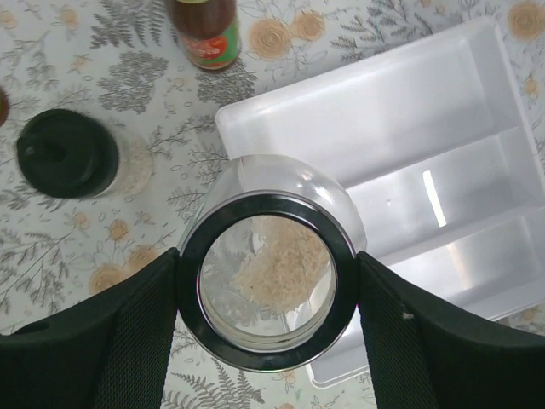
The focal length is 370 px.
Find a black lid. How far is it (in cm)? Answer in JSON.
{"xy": [67, 152], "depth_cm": 24.4}
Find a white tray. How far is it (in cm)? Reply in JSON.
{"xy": [405, 123], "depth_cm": 36.4}
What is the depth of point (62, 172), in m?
0.245
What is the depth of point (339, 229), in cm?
13.2
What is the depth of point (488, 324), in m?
0.073
